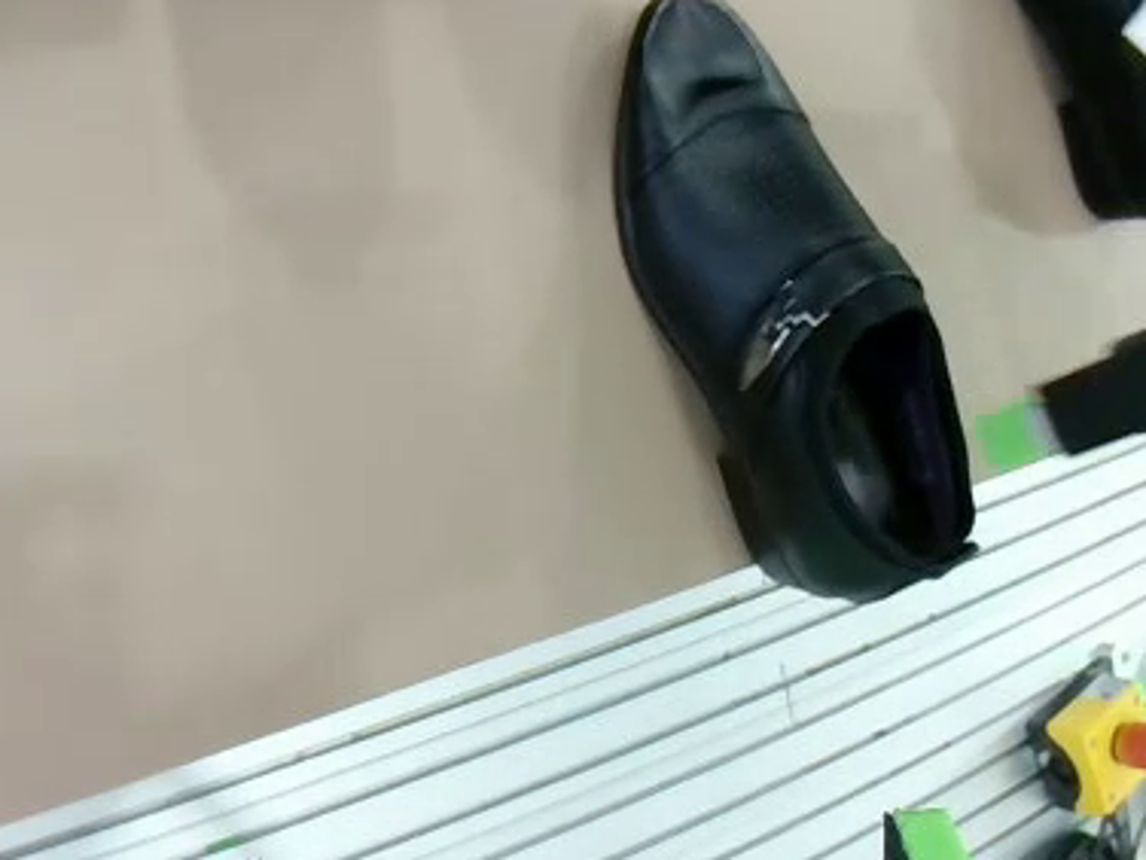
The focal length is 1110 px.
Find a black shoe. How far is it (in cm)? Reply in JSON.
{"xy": [787, 306], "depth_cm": 41.8}
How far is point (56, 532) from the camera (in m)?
0.372
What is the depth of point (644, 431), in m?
0.470
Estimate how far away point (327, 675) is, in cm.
41.7
